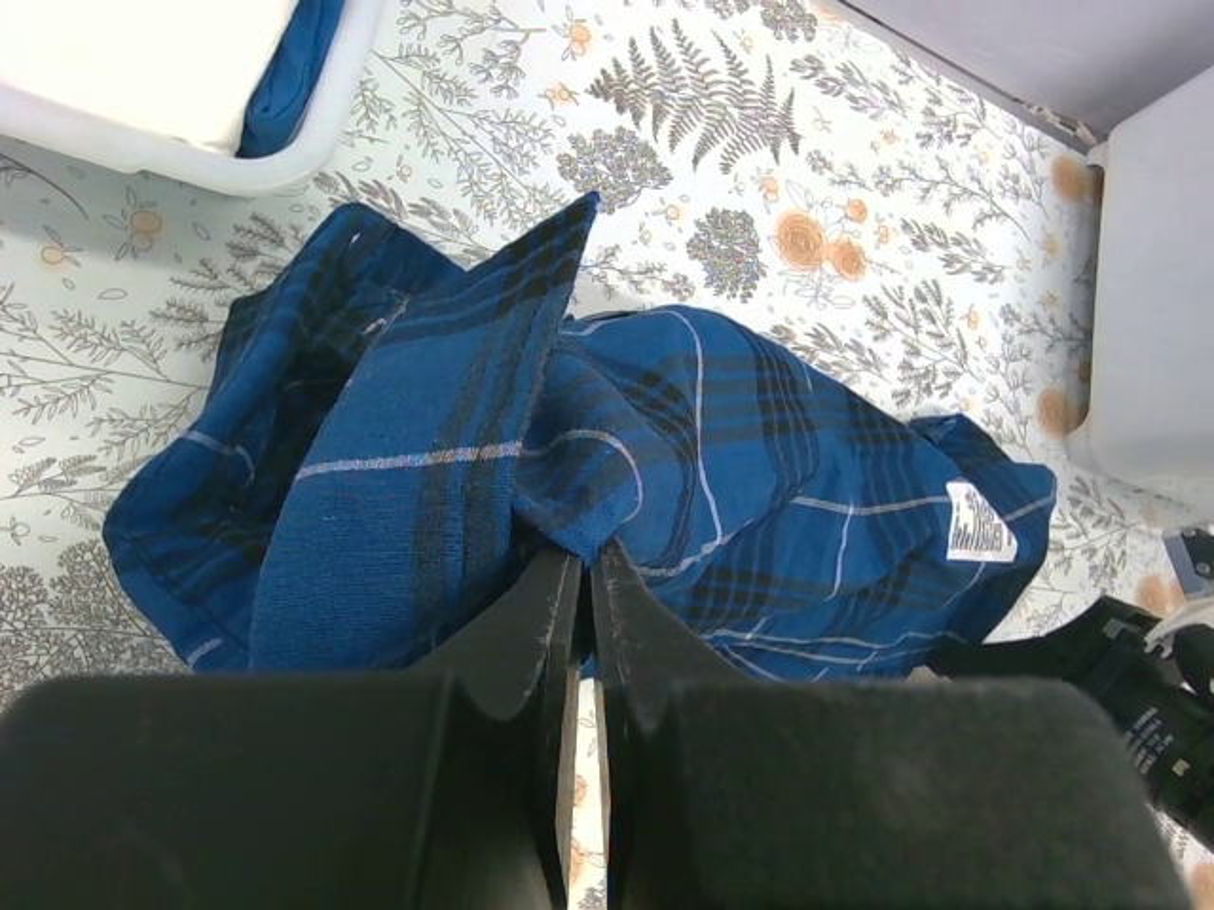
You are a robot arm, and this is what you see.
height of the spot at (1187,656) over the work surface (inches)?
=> 6.2in.
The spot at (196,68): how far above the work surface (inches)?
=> 4.0in.
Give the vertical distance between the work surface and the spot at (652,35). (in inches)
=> 0.0in.
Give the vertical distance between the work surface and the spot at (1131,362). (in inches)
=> 2.2in.
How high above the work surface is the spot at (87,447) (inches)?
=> 0.0in.
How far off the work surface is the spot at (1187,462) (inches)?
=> 3.5in.
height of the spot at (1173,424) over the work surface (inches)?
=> 3.4in.
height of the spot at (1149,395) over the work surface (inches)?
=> 2.8in.
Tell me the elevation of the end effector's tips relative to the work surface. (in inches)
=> 10.1in.
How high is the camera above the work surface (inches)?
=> 15.6in.
